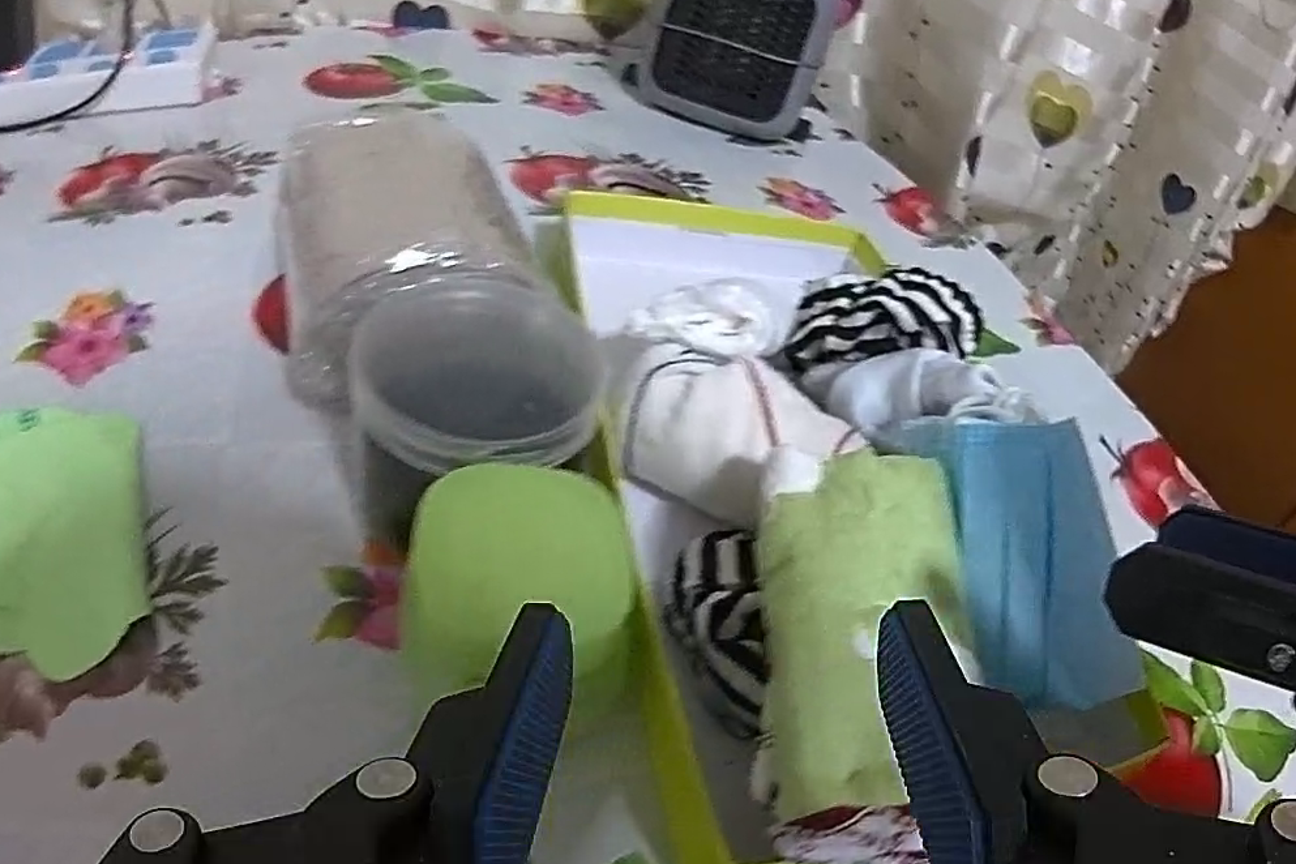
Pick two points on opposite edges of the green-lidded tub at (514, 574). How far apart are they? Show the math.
Physical size: about 4.9 cm
Edges: (403, 580), (636, 580)
Size in the image = 636 - 403 = 233 px
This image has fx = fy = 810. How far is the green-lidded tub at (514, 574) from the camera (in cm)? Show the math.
Distance = focal length * physical size / size in the image = 810 * 4.9 / 233 = 17.0 cm
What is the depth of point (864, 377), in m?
0.28
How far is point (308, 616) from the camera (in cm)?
19.7
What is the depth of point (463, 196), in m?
0.26
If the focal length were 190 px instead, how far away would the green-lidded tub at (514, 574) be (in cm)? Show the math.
Distance = focal length * physical size / size in the image = 190 * 4.9 / 233 = 4.0 cm
